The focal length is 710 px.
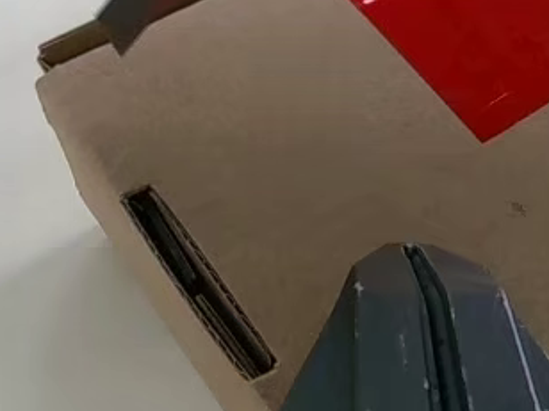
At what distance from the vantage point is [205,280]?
10.4cm

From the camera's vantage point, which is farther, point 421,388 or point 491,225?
point 491,225

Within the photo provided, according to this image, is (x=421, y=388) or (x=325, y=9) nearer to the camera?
(x=421, y=388)

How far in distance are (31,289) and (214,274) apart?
2.72 inches

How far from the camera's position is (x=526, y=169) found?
11.1 centimetres

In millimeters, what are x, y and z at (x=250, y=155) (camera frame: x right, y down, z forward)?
(-4, -8, 112)

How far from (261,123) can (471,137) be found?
0.03 metres

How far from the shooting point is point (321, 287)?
0.10m

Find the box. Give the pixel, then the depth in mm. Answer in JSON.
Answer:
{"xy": [540, 150], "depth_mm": 112}

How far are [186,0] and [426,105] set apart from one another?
45 millimetres

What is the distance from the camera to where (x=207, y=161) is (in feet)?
0.36

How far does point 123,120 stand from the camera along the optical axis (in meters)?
0.11

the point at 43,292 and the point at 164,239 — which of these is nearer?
the point at 164,239

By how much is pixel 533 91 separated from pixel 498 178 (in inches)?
0.76

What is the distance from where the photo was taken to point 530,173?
111 mm

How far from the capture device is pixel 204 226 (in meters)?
0.11

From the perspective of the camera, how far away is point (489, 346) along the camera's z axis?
6.6 centimetres

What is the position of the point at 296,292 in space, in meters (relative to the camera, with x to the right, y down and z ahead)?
(0.003, 0.012, 0.101)
